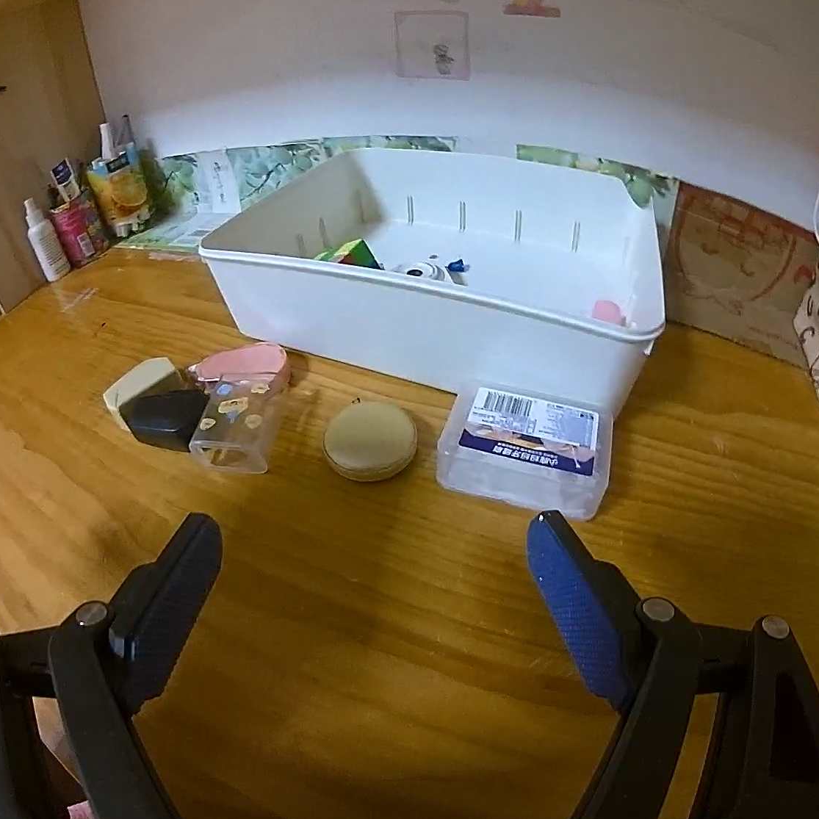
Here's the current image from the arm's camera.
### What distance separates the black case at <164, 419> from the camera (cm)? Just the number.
27.3

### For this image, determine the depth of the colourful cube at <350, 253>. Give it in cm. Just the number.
29.6

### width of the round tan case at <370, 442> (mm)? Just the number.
54

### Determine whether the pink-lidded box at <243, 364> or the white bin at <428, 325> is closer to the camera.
white bin

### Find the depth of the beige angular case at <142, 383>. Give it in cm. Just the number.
30.0

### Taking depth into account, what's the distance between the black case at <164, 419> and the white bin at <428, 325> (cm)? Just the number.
17.8

